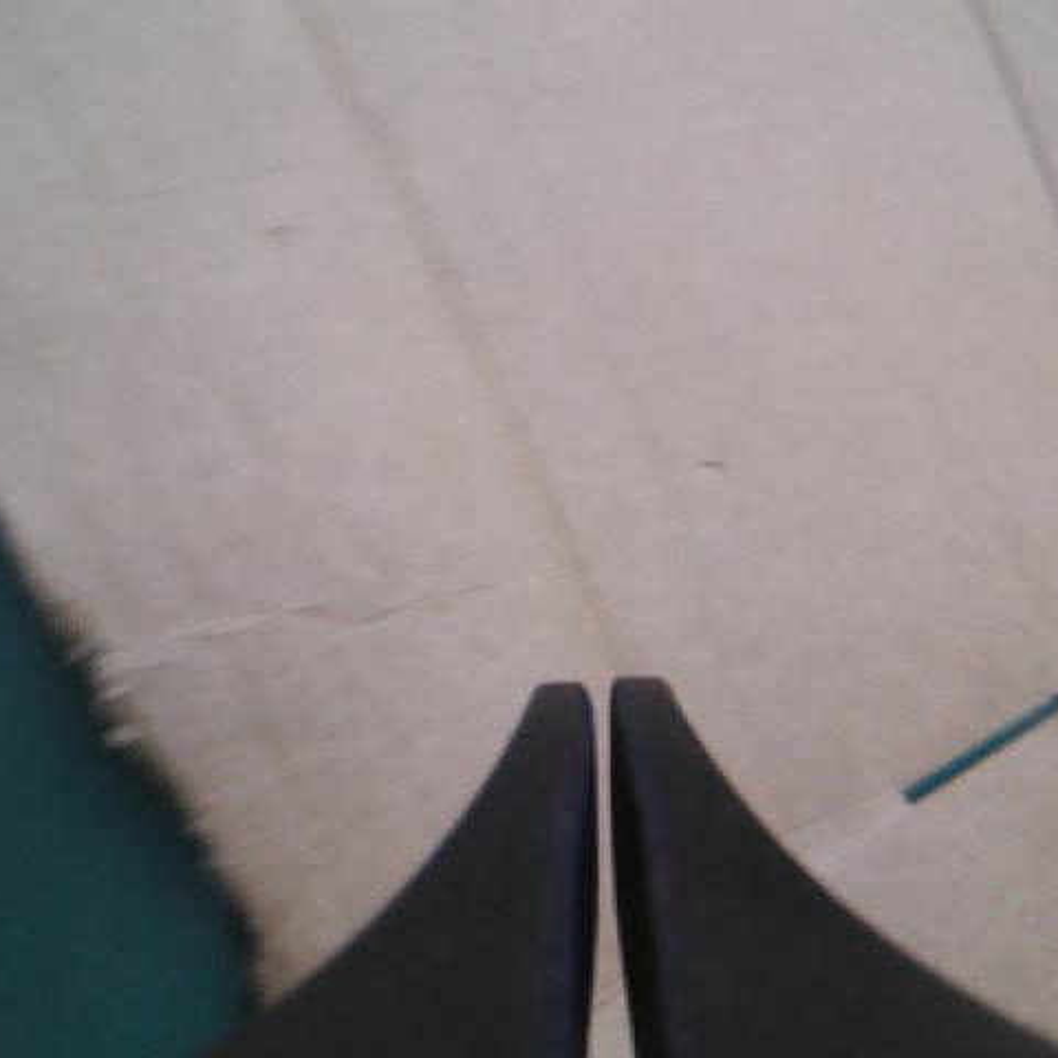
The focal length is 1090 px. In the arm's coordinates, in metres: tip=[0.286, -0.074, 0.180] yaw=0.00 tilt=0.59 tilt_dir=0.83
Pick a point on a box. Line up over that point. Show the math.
Box: pixel (556, 329)
Going straight down, the gripper lands at: (371, 664)
Error right in the image ≈ 0.043 m
Error up in the image ≈ 0.072 m
Image right, in the arm's axes = (cos(yaw), sin(yaw)) = (cos(0.00), sin(0.00)) = (1.000, 0.000)
Image up, in the arm's axes = (-sin(yaw), cos(yaw)) = (0.000, 1.000)
Move = error right · image right + error up · image up = 0.043 · (1.000, 0.000) + 0.072 · (0.000, 1.000) = (0.043, 0.072) m
Goal = tip + move = (0.286, -0.074) + (0.043, 0.072) = (0.329, -0.002) m
Distance to move = √(0.043² + 0.072²) = 0.084 m
Lined up before the move (within 0.02 m)? 0.084 ≥ 0.02, so no
